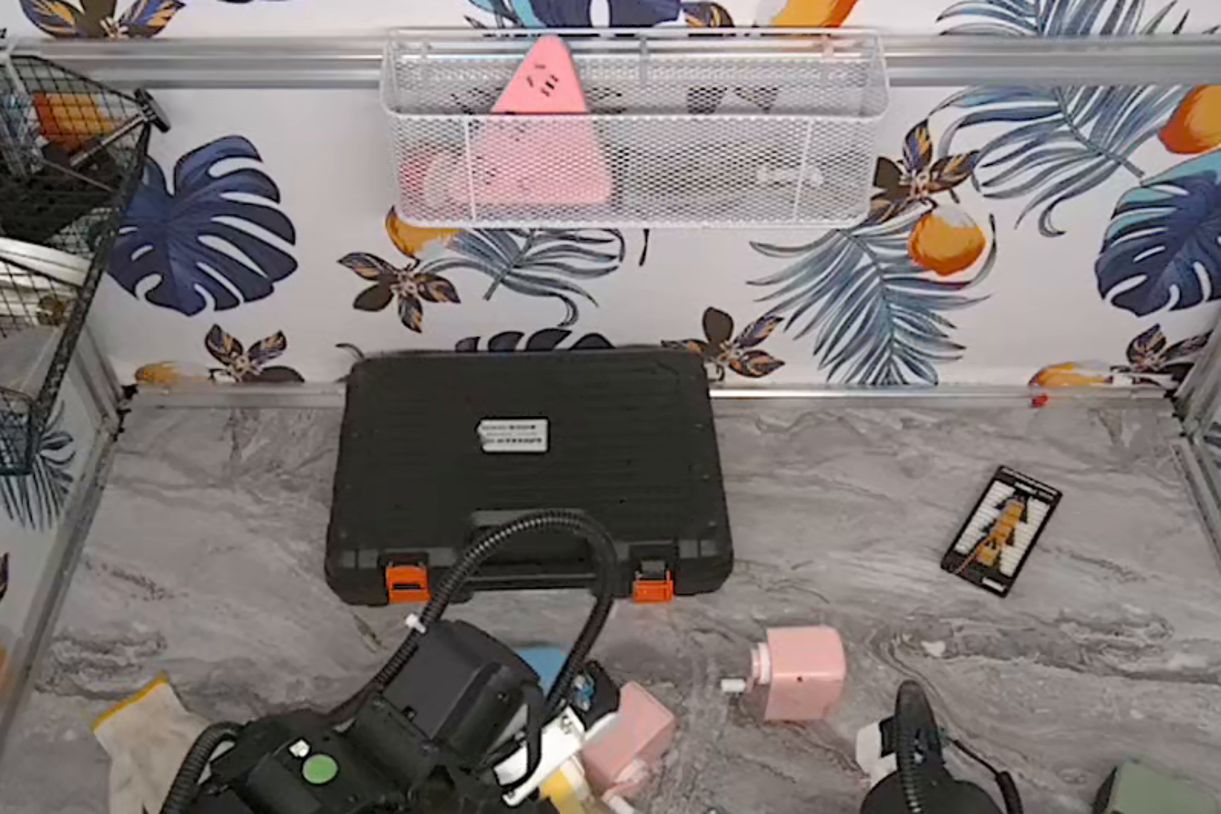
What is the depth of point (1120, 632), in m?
1.057
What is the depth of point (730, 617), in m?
1.067
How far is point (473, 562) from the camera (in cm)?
58.8
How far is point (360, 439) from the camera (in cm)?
110.6
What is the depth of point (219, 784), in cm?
52.3
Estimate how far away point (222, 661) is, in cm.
103.5
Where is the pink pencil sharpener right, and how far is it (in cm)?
(800, 673), 93.8 cm
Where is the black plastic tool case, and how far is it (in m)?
(603, 462), 1.078 m
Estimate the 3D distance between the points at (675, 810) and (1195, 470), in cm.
69.7
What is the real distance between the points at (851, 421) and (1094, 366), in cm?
29.4
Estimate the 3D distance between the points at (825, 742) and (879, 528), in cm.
25.3
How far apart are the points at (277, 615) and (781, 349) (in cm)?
60.0
